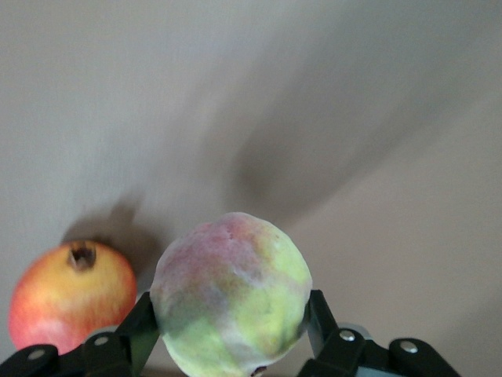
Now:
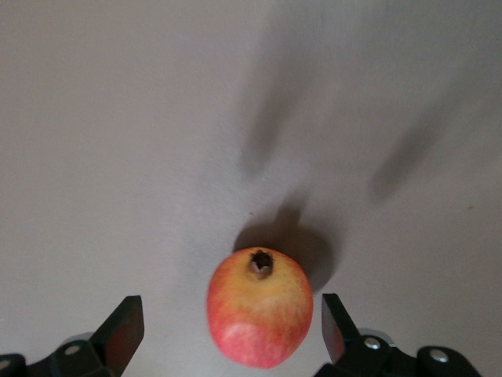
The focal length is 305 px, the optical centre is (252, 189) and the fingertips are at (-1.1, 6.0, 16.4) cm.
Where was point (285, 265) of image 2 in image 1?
[109, 260]
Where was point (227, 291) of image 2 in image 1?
[37, 286]
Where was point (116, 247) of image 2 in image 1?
out of view
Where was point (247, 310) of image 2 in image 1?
[55, 303]
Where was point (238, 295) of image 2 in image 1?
[48, 289]
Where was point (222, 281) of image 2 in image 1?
[34, 276]
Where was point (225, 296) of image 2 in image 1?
[33, 290]
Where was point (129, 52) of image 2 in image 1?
out of view
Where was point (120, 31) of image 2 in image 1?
out of view
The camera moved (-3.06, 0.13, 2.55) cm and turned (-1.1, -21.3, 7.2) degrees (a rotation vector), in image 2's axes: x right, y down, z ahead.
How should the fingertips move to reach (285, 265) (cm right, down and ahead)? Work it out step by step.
Same point in image 1: (109, 260)
Lens distortion: small
Without the rotation = (109, 260) rotated by (1.1, 21.3, -7.2) degrees = (240, 257)
Disparity in x = 240 - 285 = -45 px
Pixels from centre = 240 - 252 = -12 px
Depth = (focal length × move right - pixels from centre × move ahead) / disparity = (305 × (-3.06) - (-12) × 2.55) / (-45) = (-933.3 - (-30.6)) / (-45) = -902.7 / (-45) = 20.1 cm
Right of the camera = (x - centre x) × depth / focal length = (285 - 252) × 20.1 / 305 = 2.2 cm
Down from the camera = (y - centre y) × depth / focal length = (265 - 189) × 20.1 / 305 = 5.0 cm
Offset = (right, down, depth) - fingertips = (2.2, 5.0, 20.1) - (-1.1, 6.0, 16.4) = (3.3, -1.0, 3.7) cm
Between the fingers? no
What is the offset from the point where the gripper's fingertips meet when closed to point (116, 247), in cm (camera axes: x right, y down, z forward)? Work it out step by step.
Same point in image 1: out of view, so can't triangulate
Depth by eye ≈ 26.5 cm
Right of the camera ≈ -12.0 cm
Down from the camera ≈ 5.1 cm
Offset = (right, down, depth) - fingertips = (-12.0, 5.1, 26.5) - (-1.1, 6.0, 16.4) = (-10.9, -0.9, 10.1) cm
Between the fingers? no
